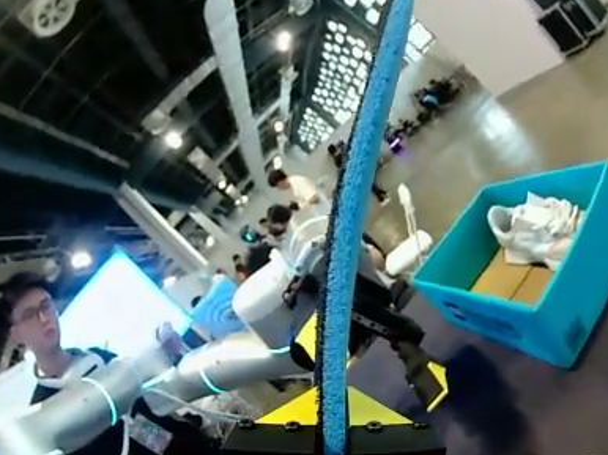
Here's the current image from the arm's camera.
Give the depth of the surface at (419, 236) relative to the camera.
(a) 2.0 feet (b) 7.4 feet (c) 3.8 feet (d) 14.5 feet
(b)
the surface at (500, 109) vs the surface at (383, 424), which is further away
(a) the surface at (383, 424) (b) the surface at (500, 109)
(b)
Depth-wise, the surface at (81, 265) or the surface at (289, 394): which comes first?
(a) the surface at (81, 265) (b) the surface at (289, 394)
(b)
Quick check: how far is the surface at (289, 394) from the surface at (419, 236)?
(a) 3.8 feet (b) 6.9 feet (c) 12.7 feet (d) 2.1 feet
(b)
